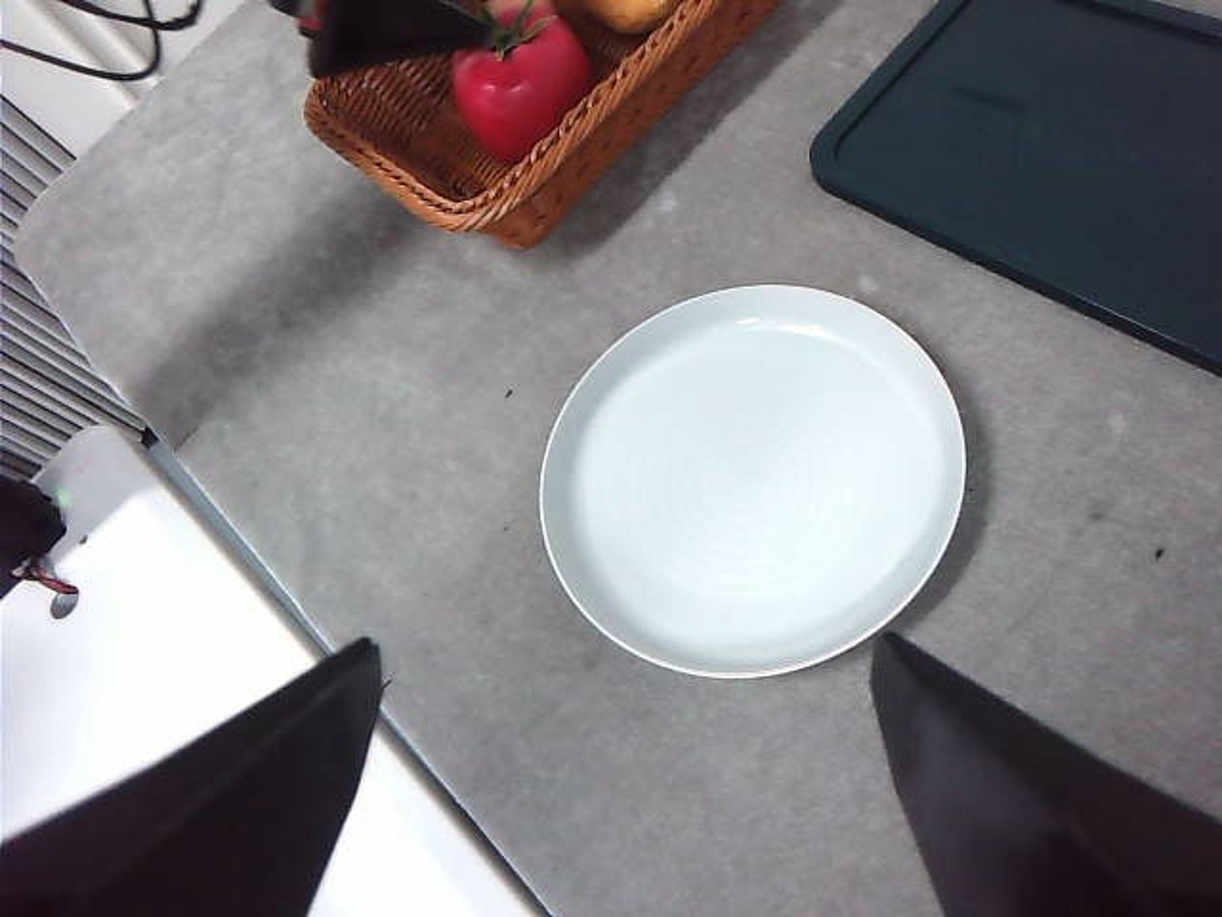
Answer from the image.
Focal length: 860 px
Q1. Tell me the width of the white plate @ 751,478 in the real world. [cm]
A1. about 18.5 cm

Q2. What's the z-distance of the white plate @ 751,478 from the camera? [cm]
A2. about 38.4 cm

